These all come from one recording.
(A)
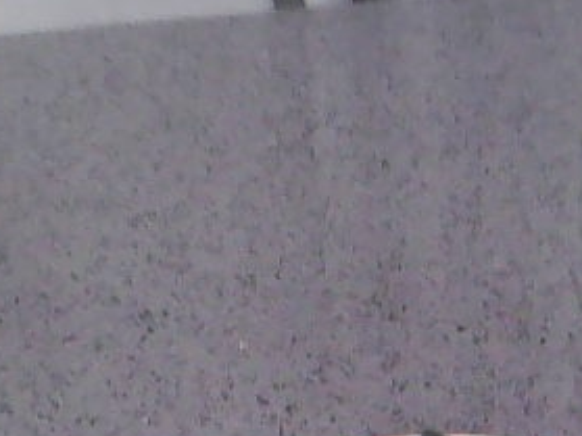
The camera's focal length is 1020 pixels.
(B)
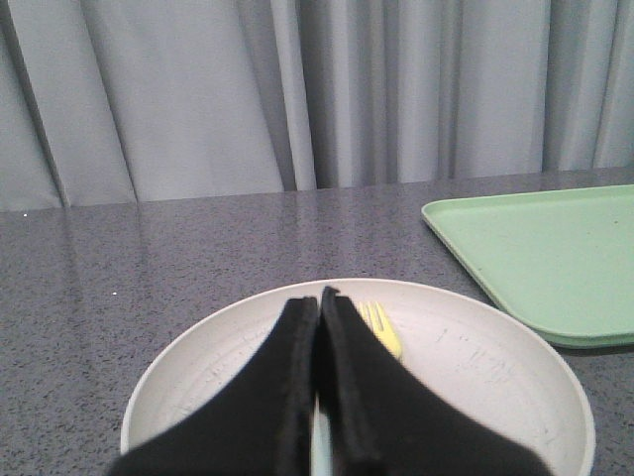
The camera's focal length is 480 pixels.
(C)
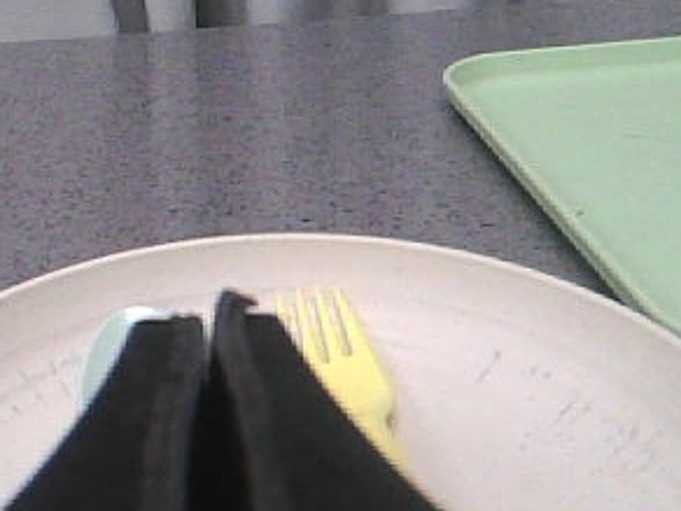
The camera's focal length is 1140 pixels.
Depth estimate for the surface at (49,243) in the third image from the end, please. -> It's about 45 cm away.
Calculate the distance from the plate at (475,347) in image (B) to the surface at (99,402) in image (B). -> roughly 21 cm
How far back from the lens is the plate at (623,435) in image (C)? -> The plate at (623,435) in image (C) sits about 27 cm away.
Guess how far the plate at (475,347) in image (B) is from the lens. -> About 27 cm from the camera.
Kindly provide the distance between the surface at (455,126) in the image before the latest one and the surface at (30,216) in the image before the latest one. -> About 56 cm apart.
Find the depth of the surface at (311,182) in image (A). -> It's roughly 46 cm from the lens.
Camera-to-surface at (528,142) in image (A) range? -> I'd say 47 cm.
